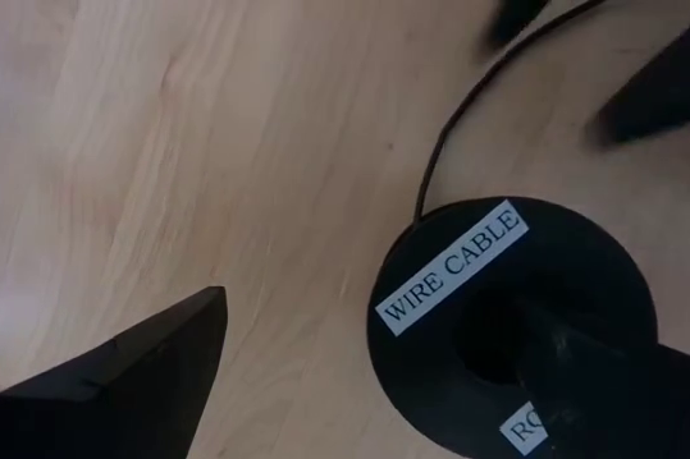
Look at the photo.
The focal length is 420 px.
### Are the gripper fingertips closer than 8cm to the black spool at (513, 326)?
yes

